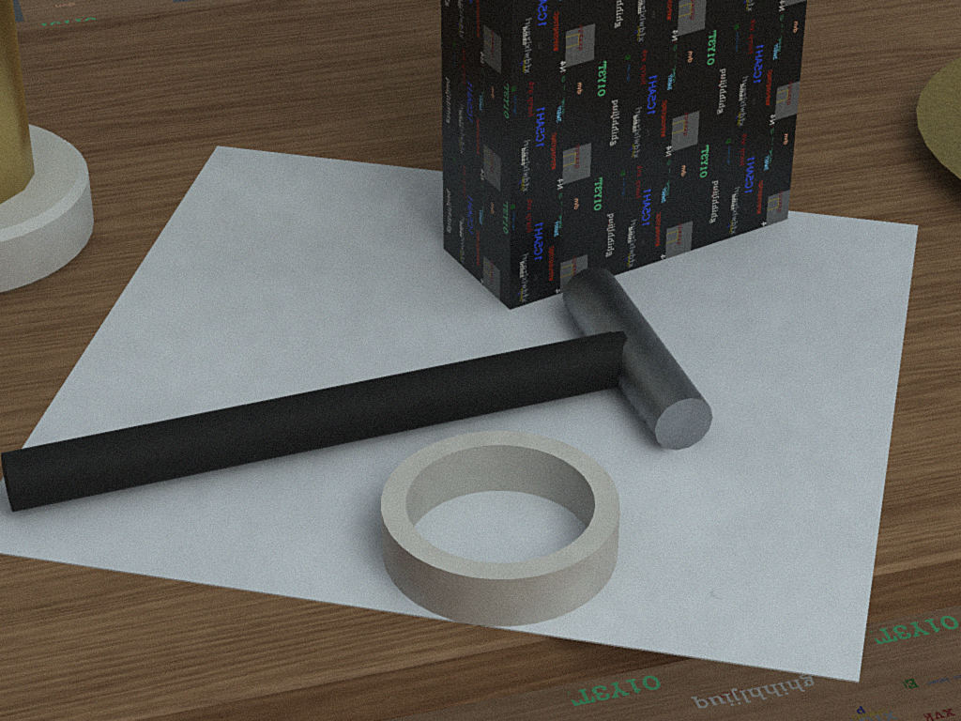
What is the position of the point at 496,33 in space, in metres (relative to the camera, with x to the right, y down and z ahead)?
(0.007, -0.143, 1.005)

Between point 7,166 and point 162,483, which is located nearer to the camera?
point 162,483

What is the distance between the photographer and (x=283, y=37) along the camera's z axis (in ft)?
4.30

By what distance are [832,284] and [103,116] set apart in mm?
407

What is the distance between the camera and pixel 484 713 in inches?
75.99

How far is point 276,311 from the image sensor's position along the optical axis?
1.08m

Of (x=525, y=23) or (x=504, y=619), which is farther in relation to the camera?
(x=525, y=23)

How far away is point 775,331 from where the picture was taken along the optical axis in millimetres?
1061

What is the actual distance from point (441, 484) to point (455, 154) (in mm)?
195

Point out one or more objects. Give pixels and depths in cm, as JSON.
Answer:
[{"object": "hammer", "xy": [385, 406], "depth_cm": 97.8}]

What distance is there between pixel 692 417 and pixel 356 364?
0.526 ft

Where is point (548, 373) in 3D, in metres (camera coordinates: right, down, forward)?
(0.030, 0.006, 0.999)

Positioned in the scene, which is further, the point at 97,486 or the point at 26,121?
the point at 26,121

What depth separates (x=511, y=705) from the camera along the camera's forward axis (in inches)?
76.29

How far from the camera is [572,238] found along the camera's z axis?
107.3 centimetres

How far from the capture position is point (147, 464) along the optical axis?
951 mm

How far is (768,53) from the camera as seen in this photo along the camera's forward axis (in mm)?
1078

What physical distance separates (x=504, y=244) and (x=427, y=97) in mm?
214
